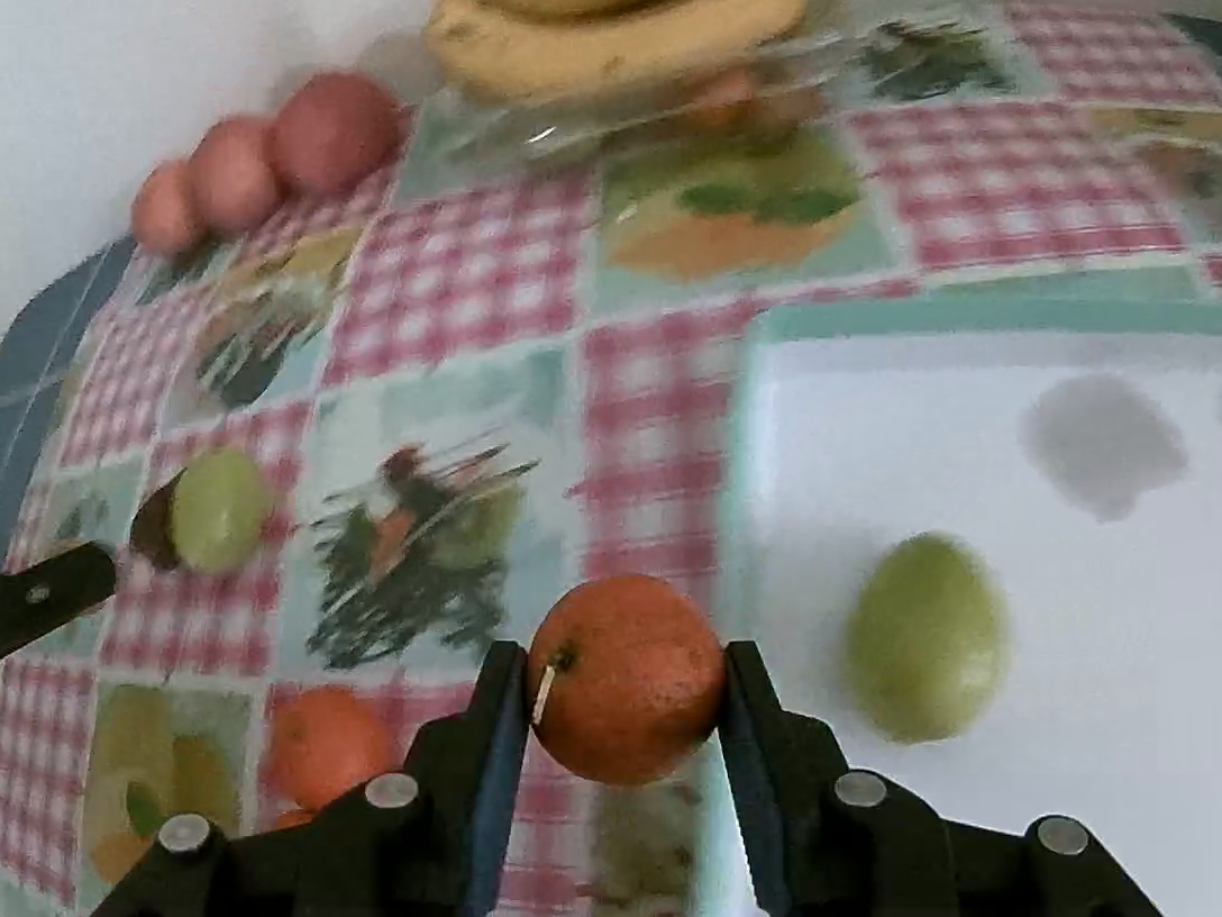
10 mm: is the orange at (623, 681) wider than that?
yes
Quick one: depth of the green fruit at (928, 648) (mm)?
Approximately 138 mm.
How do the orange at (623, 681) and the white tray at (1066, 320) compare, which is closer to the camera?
Pretty sure it's the orange.
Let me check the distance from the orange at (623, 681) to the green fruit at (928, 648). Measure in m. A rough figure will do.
Roughly 0.08 m in a straight line.
